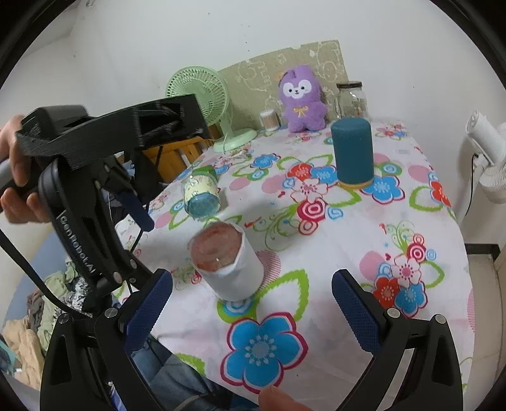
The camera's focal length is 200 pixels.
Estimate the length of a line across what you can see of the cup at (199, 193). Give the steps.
Real size ≈ 6.5 cm
Endpoints: (183, 196), (218, 191)
Size in the image = √((218 − 183)² + (196 − 191)²) = 35 px
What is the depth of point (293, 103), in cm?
50.5
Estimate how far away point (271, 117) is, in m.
0.622
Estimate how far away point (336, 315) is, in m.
0.161
